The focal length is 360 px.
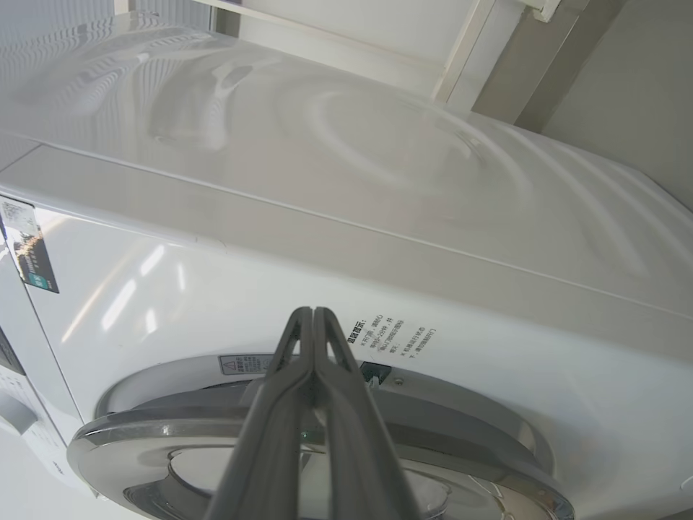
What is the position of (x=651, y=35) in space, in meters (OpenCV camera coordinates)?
(0.545, -0.401, 0.658)

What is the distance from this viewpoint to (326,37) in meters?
0.833

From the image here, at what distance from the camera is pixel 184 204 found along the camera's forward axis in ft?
0.681

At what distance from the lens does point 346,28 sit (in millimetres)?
825

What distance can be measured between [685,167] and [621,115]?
18.0 cm

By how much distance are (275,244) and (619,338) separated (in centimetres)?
22.7

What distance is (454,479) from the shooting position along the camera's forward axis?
218 millimetres

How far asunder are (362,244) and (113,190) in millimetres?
157

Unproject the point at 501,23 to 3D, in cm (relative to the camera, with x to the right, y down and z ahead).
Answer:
(32.1, -49.2, 75.8)

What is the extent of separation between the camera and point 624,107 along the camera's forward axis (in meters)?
0.685

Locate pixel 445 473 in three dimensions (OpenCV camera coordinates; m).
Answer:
(0.057, 0.124, 0.212)

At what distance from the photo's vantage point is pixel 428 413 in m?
0.237

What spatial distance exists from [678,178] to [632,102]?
0.640ft

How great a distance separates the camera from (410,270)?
0.226 metres

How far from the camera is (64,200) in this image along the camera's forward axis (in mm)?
178

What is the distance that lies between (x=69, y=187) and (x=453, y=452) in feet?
0.894

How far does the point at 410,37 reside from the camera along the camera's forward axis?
2.735 feet
